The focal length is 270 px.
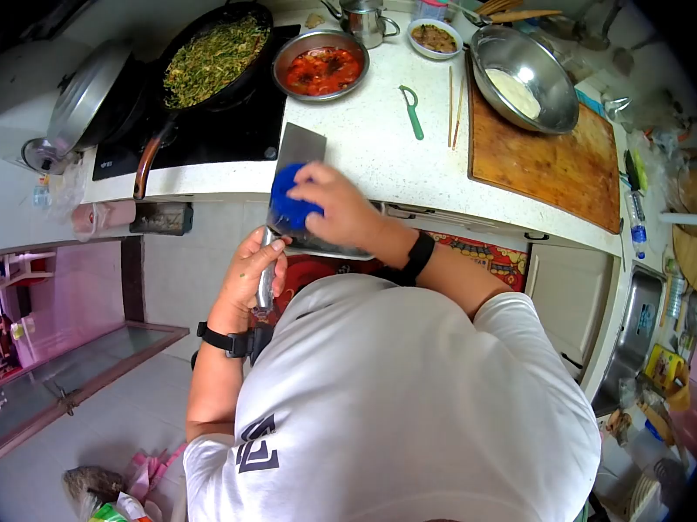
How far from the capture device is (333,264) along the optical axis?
127.2 cm

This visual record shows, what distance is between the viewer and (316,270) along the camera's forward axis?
1238 millimetres

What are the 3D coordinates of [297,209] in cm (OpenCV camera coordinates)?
(-6.9, -7.1, 35.6)

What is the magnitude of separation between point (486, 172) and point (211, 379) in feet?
2.11

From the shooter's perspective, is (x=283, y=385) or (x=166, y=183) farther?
(x=166, y=183)

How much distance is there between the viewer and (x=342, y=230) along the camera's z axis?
13.19 inches

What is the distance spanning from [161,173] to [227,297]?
52.9cm

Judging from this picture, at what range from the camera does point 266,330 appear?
0.39m

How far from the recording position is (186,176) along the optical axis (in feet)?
1.90

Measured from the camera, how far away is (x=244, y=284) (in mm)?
342

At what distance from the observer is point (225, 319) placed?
0.34 meters

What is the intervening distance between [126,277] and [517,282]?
98.93 inches

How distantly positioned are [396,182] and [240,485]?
57.0cm

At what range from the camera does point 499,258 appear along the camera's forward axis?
1278mm

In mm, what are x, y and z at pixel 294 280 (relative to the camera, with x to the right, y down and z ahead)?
(-254, 92, 1248)

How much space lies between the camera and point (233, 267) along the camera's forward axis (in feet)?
1.12

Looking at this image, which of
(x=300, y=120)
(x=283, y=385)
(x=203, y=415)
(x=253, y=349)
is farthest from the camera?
(x=300, y=120)

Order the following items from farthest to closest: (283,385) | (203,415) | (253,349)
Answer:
(253,349) → (203,415) → (283,385)

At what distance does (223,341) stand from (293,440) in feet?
0.71

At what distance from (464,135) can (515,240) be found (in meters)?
0.96

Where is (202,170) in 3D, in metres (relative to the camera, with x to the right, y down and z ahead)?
(-0.359, -0.235, 0.572)

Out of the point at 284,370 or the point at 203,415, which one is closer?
the point at 284,370
